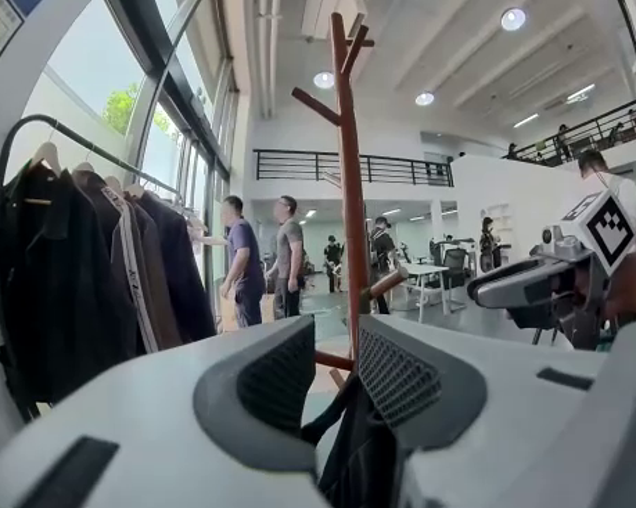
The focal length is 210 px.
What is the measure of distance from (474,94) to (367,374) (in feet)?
26.116

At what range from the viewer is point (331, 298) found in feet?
15.529

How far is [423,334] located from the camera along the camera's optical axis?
0.235ft

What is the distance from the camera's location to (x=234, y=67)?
2.801m

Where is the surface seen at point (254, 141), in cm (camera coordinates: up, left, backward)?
(277.1, 165.7, -468.7)

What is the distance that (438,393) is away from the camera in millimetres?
55

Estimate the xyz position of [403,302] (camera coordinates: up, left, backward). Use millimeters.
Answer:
(-922, -1547, -3668)

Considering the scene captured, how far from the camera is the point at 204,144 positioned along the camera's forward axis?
2.228 m

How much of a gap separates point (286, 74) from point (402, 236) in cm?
539.2

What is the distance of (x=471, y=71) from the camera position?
3469 millimetres

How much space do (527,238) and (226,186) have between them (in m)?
6.563

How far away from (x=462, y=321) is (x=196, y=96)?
4218 mm

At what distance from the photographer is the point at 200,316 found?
788 mm

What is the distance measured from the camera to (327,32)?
2.554 meters

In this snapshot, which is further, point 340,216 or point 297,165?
point 340,216

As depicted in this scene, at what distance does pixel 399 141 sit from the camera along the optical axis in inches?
204.01

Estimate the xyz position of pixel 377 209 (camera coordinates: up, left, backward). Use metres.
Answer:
(1.228, -1.680, -5.637)

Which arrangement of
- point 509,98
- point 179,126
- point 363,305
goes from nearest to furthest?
point 363,305, point 179,126, point 509,98

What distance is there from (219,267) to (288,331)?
3.573m

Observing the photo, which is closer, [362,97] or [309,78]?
[309,78]

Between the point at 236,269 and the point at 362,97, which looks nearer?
the point at 236,269

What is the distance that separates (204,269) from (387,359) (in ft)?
9.575

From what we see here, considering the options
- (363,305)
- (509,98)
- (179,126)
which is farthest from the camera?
(509,98)
